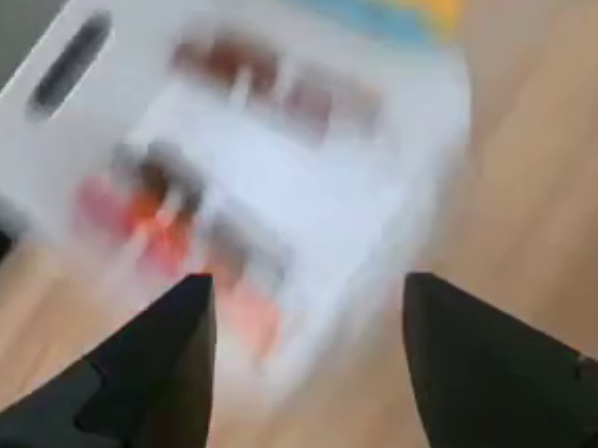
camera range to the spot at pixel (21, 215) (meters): 0.331
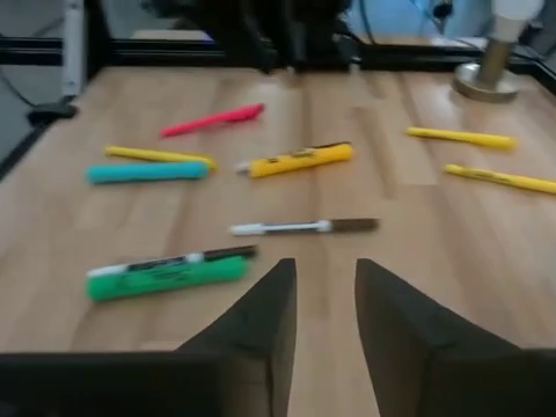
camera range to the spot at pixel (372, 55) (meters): 0.622
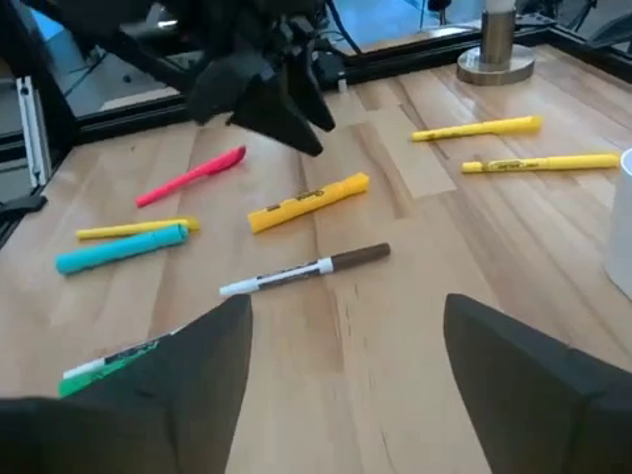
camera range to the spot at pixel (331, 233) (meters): 0.370
